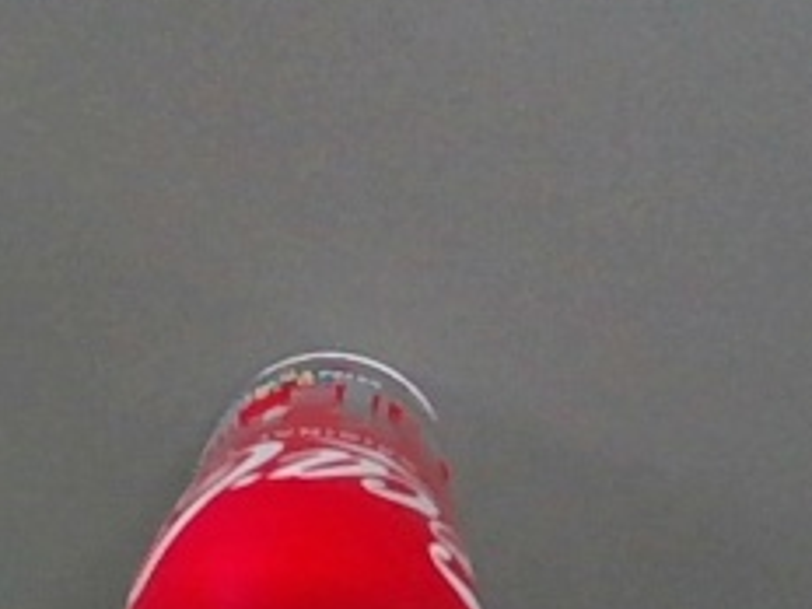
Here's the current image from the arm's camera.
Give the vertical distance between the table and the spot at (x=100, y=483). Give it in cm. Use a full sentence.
The spot at (x=100, y=483) is 0.0 cm above the table.
